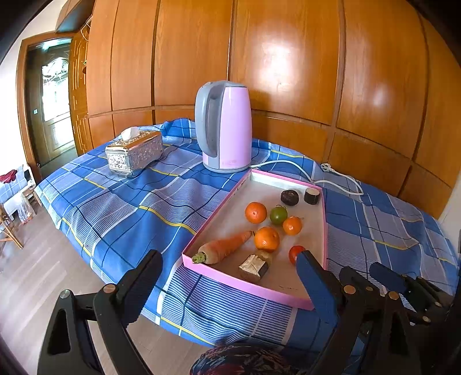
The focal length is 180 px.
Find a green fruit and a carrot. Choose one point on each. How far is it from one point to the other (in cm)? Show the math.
Green fruit: pixel (279, 214), depth ≈ 30.3 cm
Carrot: pixel (213, 251), depth ≈ 21.2 cm
Gap across the image ≈ 11.4 cm
Depth gap = 30.3 − 21.2 = 9.1 cm
Total distance = √(gap across the image² + depth gap²) = √(11.4² + 9.1²) = 14.6 cm
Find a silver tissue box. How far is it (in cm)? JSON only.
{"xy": [128, 156], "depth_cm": 42.1}
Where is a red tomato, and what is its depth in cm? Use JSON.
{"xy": [292, 255], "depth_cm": 23.9}
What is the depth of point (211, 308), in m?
0.192
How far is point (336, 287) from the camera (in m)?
0.070
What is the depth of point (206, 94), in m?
0.325
